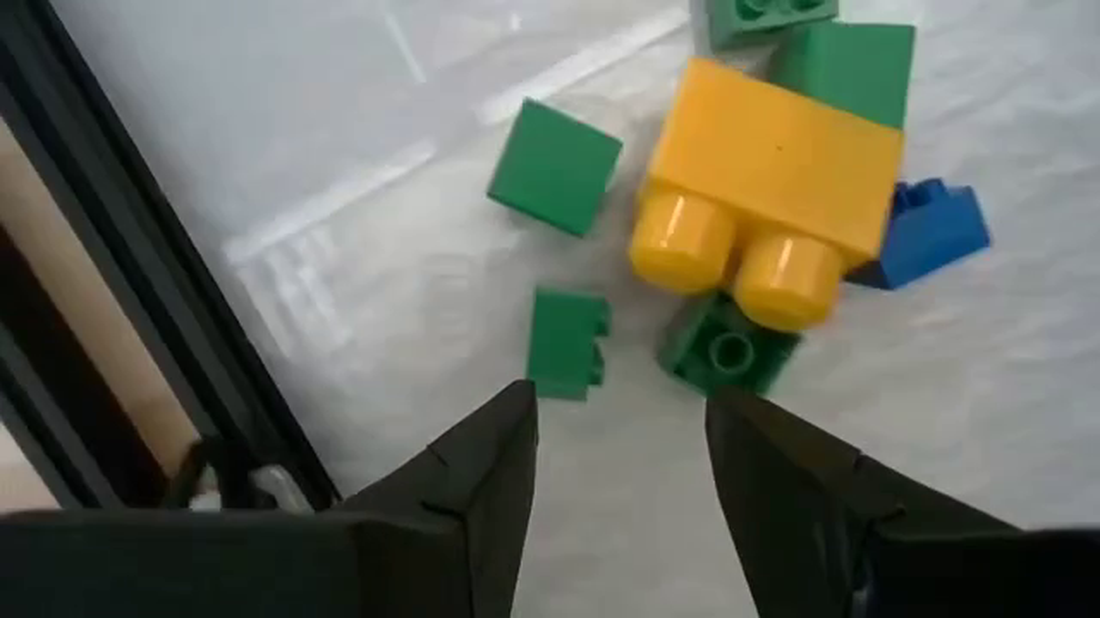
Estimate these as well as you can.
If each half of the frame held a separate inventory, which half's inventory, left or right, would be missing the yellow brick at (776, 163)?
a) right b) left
b
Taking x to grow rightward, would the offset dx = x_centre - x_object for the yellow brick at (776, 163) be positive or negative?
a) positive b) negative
b
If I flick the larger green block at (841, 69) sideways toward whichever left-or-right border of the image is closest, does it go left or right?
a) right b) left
a
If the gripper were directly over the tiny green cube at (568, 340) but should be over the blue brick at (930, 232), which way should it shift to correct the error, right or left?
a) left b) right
b
